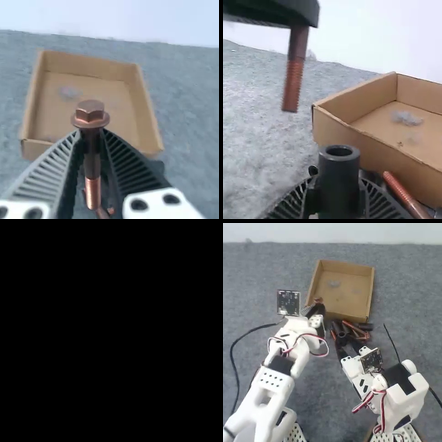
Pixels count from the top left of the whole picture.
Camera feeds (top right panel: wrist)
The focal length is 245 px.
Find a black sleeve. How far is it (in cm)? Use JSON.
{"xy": [338, 164], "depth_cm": 10.3}
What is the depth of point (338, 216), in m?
0.107
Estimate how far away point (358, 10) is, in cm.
38.8
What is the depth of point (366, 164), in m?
0.207
